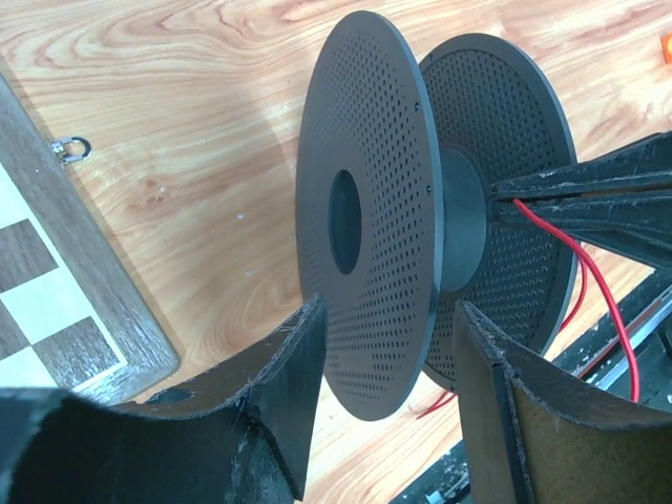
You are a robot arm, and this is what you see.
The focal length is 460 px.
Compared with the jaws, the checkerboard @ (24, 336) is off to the left.
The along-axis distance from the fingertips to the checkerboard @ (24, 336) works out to 0.035 m.
